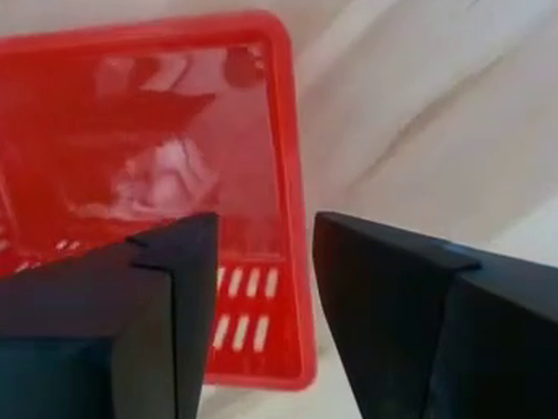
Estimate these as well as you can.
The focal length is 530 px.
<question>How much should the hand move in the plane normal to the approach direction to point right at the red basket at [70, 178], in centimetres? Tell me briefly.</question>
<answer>It's 7.2 cm to the left and 3.0 cm down.</answer>
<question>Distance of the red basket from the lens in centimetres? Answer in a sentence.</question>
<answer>The distance from the camera to the red basket is 21.7 cm.</answer>
